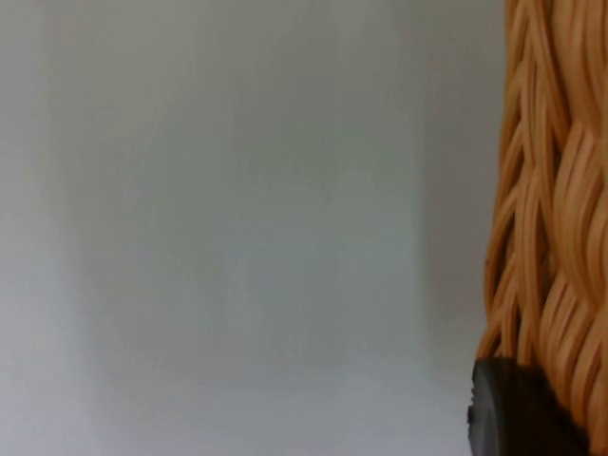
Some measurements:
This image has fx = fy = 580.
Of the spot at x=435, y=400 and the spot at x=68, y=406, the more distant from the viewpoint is the spot at x=435, y=400.
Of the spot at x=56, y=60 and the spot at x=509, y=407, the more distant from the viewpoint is the spot at x=56, y=60.
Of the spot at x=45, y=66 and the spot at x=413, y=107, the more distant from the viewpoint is the spot at x=413, y=107.
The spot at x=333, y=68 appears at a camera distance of 23 centimetres.
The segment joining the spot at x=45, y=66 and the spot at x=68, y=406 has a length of 12 centimetres.
